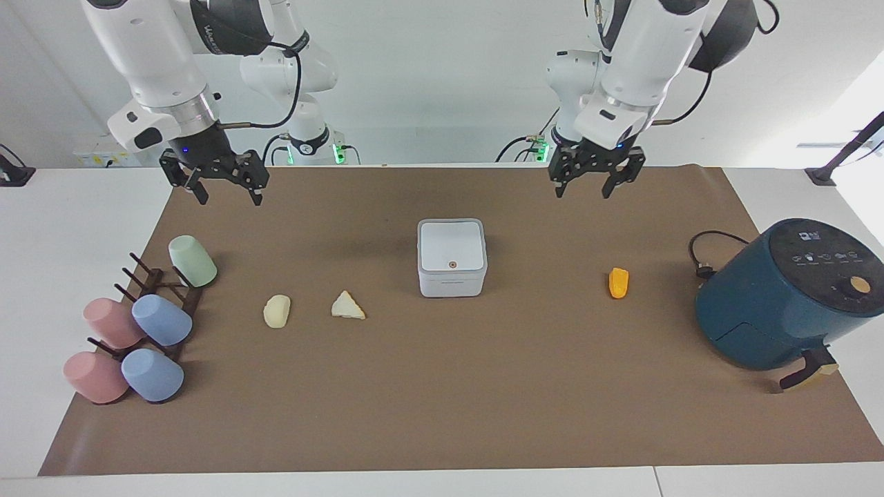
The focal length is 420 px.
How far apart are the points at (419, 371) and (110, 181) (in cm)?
102.6
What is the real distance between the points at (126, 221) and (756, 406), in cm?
153.0
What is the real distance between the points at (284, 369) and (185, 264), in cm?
32.4
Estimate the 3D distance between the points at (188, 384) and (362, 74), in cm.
128.6
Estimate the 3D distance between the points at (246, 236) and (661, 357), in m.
1.02
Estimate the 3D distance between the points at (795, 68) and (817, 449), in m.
1.63
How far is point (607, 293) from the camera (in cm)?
100.1
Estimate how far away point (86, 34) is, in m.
1.50
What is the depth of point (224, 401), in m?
0.84
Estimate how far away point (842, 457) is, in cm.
80.9
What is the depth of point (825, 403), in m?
0.87
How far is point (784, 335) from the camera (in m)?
0.79
